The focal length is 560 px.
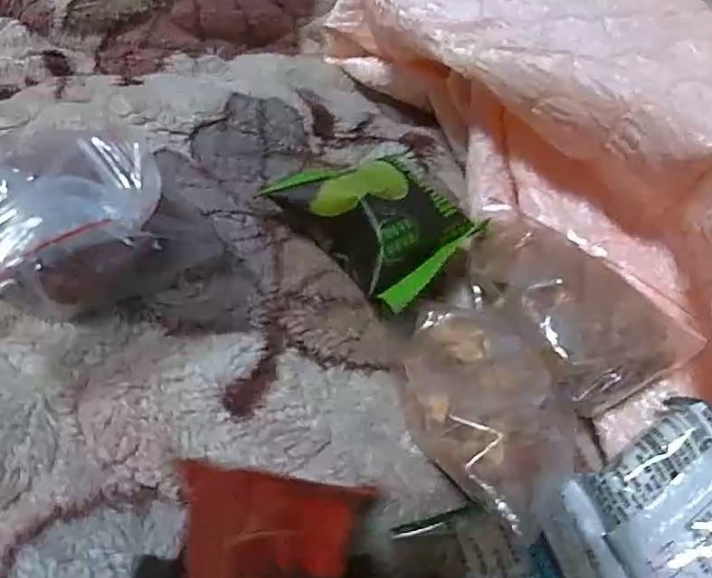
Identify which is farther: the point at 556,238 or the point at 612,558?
the point at 556,238

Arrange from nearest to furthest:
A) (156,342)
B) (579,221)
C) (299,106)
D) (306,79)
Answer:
(156,342) → (579,221) → (299,106) → (306,79)

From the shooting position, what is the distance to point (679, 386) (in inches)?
6.41

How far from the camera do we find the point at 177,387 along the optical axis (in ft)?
0.438

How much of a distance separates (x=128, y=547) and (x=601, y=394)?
13.8 cm

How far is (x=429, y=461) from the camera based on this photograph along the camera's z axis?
150 mm

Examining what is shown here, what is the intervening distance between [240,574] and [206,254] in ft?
0.330

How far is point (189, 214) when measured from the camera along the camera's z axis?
0.171 m

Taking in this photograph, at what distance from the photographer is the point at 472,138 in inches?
8.70

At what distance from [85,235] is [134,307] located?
0.035 m

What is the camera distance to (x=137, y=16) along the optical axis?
239 mm

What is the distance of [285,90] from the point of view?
244 millimetres

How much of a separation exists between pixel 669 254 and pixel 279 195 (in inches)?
5.68

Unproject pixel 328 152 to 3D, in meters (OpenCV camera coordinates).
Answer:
(-0.009, -0.056, 0.221)

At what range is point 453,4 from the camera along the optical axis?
0.703 ft

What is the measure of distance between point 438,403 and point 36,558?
10.7 centimetres

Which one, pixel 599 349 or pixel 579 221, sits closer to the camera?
pixel 599 349

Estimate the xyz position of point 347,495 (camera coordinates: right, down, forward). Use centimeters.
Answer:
(-0.1, 4.4, 11.4)

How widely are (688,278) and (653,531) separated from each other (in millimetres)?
90

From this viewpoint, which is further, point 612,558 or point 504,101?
point 504,101

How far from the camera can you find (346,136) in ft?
0.746

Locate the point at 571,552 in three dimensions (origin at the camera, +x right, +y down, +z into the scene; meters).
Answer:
(0.058, 0.063, 0.124)

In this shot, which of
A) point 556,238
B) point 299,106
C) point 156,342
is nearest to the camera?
point 156,342
